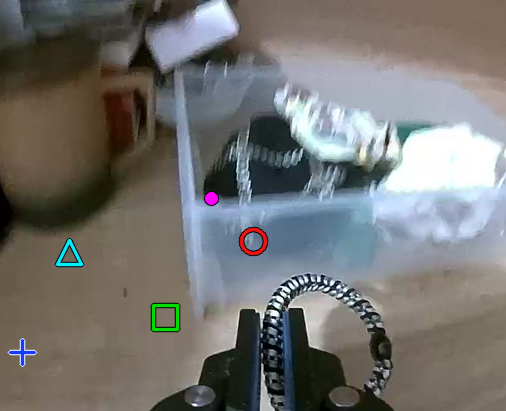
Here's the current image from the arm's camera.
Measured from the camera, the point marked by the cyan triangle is 228 millimeters away.
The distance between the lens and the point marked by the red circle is 169 millimeters.
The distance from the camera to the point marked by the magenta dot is 233 millimeters.
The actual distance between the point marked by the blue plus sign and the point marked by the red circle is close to 140 millimeters.
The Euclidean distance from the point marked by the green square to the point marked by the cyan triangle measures 83 millimeters.
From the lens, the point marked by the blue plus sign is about 170 millimeters away.
